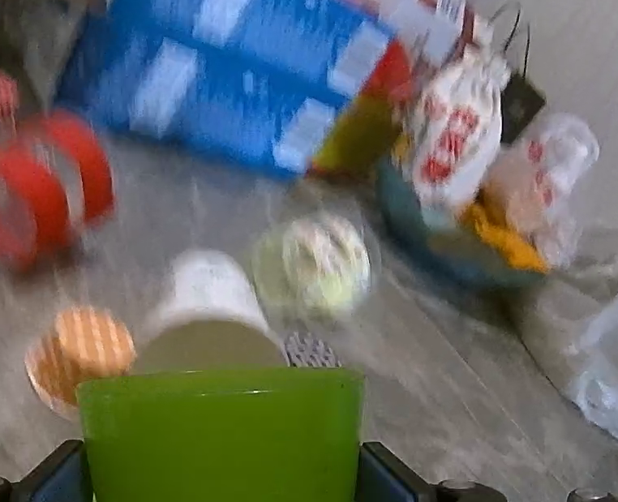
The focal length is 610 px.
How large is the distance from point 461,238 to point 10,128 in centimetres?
43.5

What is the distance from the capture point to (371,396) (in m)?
0.39

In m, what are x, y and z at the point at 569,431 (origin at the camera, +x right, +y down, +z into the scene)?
(0.266, 0.171, 0.548)

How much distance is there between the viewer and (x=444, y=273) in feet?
2.19

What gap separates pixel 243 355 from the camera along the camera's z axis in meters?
0.25

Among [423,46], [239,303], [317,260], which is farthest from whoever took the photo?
[423,46]

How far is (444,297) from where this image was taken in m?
0.64

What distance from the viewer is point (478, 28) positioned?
0.94m

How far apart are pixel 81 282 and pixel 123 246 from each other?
5.6cm

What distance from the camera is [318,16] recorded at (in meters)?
0.55

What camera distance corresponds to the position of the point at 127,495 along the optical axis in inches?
4.62

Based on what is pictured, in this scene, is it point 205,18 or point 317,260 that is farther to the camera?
point 205,18

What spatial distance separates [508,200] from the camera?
2.211ft

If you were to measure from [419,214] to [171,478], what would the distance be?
52.6cm

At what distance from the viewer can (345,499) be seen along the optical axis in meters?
0.13

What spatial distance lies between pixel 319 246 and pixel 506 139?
0.78 meters

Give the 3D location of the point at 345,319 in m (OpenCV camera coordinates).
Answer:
(0.028, 0.052, 0.459)

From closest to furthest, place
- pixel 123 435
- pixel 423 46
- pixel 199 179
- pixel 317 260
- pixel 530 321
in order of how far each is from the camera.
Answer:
pixel 123 435, pixel 317 260, pixel 199 179, pixel 530 321, pixel 423 46

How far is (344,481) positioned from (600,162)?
1019 mm

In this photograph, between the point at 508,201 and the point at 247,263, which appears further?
the point at 508,201

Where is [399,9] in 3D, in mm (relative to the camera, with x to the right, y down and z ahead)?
(135, -343, 808)

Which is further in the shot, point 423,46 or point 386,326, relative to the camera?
point 423,46

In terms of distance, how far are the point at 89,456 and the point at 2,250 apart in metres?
0.20
